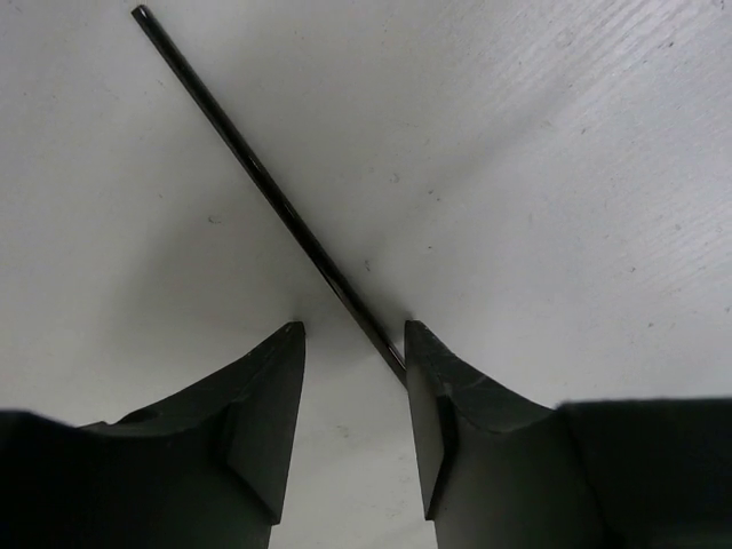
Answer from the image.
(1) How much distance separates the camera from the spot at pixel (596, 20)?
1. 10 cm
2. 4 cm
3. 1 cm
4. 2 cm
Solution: 1
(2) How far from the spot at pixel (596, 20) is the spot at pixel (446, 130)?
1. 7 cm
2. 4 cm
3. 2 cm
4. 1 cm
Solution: 2
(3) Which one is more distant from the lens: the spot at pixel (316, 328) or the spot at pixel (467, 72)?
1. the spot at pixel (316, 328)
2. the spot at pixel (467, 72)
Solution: 1
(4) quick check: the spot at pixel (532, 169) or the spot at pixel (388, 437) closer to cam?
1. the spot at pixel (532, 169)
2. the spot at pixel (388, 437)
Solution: 1
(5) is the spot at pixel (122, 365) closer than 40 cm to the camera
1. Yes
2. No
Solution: 1
